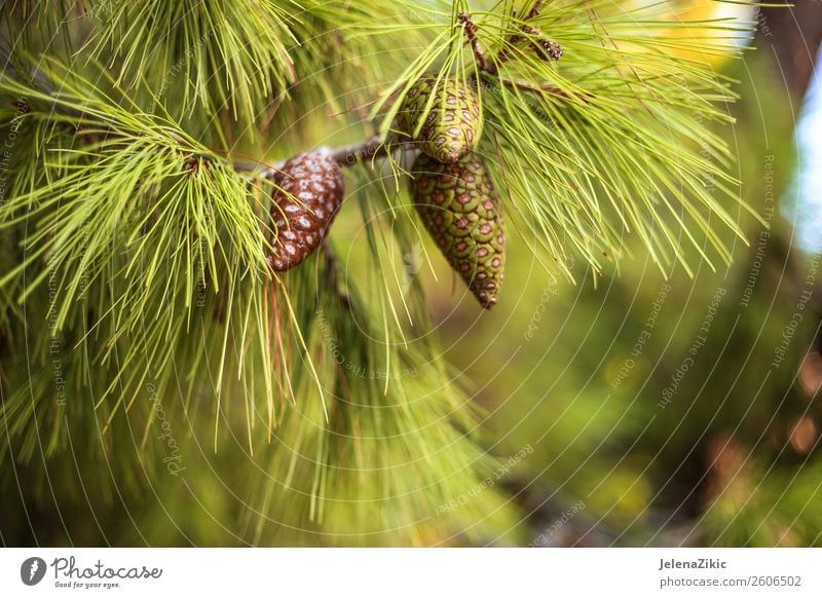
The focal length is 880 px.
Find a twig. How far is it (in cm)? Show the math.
Location: (338, 155)
Edges: (235, 170), (412, 143)
Apparent size = sqrt((412 - 235)^2 + (170 - 143)^2) = 179 px
Real size: about 8.5 cm
Distance = focal length * real size / apparent size = 880 * 8.5 / 179 = 41.8 cm
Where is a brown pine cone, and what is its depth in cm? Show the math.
Location: (303, 207)
Edges: (282, 271), (321, 152)
Apparent size = sqrt((321 - 282)^2 + (271 - 152)^2) = 125 px
Real size: about 5.6 cm
Distance = focal length * real size / apparent size = 880 * 5.6 / 125 = 39.4 cm
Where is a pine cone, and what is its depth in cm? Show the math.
Location: (462, 219)
Edges: (425, 155), (495, 301)
Apparent size = sqrt((495 - 425)^2 + (301 - 155)^2) = 162 px
Real size: about 7.3 cm
Distance = focal length * real size / apparent size = 880 * 7.3 / 162 = 39.7 cm
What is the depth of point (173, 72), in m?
0.443
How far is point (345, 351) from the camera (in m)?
0.477
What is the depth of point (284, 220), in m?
0.384
